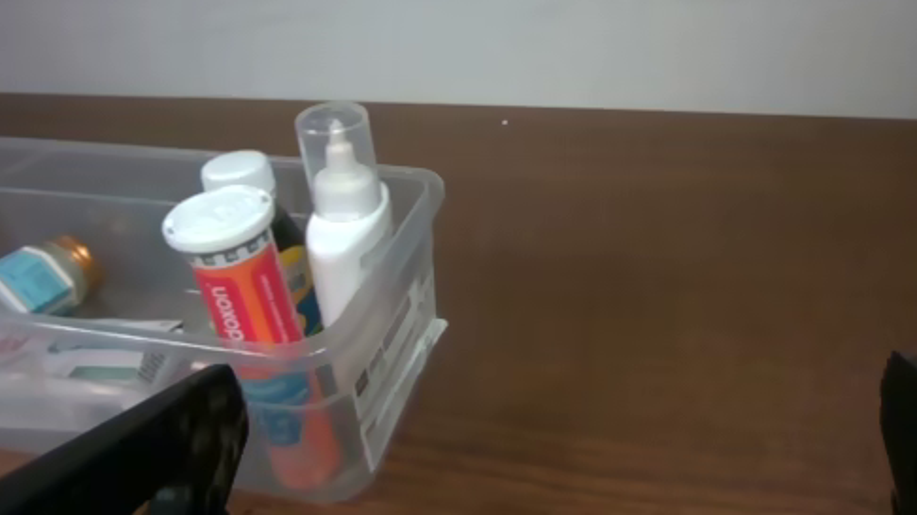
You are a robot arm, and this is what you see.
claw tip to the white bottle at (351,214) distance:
0.20 m.
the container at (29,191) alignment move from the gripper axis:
Left 0.30 m, then down 0.09 m.
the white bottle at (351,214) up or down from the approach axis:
Down.
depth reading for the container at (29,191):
0.36 m.
